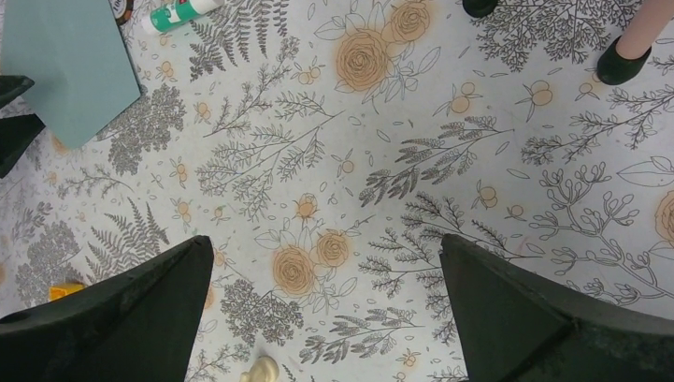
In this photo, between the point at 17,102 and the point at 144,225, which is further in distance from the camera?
the point at 17,102

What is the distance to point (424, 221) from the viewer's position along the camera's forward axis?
0.281 metres

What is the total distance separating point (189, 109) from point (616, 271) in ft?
1.132

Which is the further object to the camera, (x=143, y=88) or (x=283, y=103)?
(x=143, y=88)

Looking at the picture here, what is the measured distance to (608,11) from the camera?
0.749 ft

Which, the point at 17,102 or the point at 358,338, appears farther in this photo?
the point at 17,102

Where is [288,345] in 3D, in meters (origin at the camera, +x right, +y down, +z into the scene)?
(-0.041, 0.130, 0.336)

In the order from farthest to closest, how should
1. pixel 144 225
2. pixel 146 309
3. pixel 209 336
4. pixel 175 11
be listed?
pixel 144 225
pixel 209 336
pixel 175 11
pixel 146 309

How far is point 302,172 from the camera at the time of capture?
12.54 inches

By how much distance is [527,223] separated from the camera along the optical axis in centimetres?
25.3

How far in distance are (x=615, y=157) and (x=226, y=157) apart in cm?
28.1

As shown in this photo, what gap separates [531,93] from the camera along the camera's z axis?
247mm

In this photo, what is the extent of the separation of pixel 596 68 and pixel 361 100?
5.66 inches

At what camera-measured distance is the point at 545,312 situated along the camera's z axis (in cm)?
8.0

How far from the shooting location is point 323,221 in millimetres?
313

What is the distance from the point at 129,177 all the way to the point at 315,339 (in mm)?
249

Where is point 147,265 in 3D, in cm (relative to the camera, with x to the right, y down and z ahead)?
(-5.3, 2.1, 11.2)

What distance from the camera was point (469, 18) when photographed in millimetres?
259

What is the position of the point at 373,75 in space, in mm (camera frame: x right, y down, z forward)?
(26, -82, 289)

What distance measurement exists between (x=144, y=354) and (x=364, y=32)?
0.255 m

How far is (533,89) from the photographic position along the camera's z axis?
24.7 cm

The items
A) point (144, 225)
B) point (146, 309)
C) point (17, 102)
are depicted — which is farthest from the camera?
point (17, 102)

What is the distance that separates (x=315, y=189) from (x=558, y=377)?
249 mm
